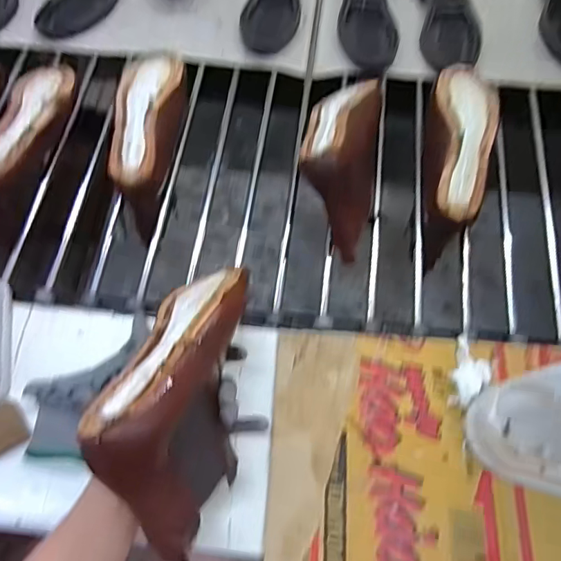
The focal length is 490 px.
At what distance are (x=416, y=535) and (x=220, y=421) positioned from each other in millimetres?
225

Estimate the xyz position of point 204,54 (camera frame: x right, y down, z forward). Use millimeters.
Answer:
(-125, -364, 839)

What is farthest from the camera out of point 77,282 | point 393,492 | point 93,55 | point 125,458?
point 93,55

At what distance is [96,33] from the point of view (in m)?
0.869

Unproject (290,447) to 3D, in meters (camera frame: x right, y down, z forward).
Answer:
(0.010, 0.171, 0.489)

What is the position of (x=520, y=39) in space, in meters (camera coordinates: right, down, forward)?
(0.412, -0.410, 0.905)

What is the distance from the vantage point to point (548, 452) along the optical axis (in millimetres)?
468

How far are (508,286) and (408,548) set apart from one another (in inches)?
14.25

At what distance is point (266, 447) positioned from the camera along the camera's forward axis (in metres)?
0.493

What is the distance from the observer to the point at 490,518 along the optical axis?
47.2 cm

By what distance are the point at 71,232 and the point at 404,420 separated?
19.39 inches

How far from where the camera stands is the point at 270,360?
1.779 ft

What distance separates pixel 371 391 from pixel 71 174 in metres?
0.515

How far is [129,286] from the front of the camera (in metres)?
0.635

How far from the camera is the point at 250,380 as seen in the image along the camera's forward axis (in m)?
0.534

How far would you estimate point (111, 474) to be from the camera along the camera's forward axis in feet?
1.090

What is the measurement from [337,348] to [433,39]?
605mm

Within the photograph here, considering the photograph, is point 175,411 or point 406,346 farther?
point 406,346

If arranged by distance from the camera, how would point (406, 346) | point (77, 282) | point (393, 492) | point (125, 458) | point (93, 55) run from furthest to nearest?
point (93, 55), point (77, 282), point (406, 346), point (393, 492), point (125, 458)

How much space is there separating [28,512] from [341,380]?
1.122 feet

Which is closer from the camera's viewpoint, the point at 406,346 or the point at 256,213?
the point at 406,346

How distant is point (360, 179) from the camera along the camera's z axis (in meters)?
0.643

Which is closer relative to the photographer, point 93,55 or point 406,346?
point 406,346
